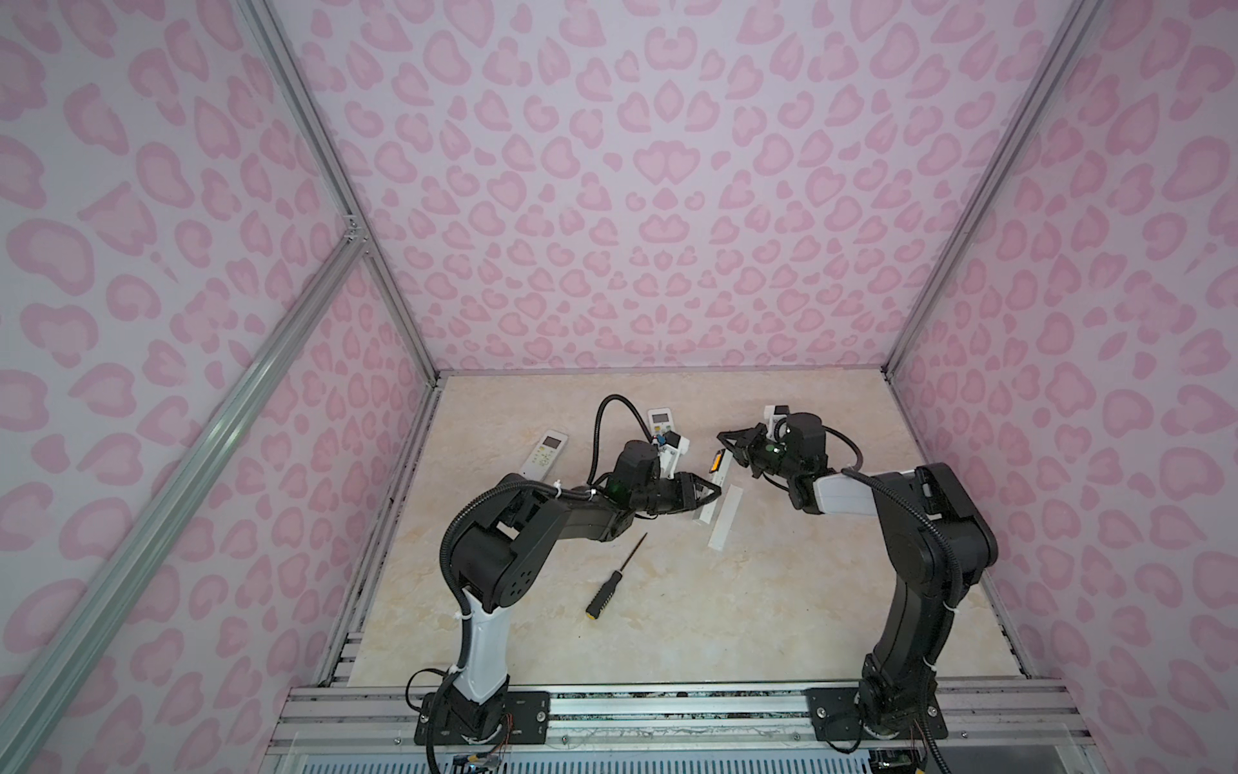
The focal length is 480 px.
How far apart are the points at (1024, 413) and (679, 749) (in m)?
0.823
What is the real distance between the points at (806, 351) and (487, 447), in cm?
81.9
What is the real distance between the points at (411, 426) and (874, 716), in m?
1.084
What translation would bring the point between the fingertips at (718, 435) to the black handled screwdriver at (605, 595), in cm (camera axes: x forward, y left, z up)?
-12.8, 22.3, -27.8
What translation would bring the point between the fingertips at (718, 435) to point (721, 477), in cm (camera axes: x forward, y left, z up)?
-7.1, 0.6, -7.7
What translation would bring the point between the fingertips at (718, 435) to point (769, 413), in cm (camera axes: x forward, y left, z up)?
-3.3, -9.5, 4.3
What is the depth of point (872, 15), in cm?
73.4
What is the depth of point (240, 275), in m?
0.688
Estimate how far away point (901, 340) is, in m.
1.195
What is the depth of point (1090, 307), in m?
0.737
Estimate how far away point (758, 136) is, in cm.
85.6
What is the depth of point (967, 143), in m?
0.862
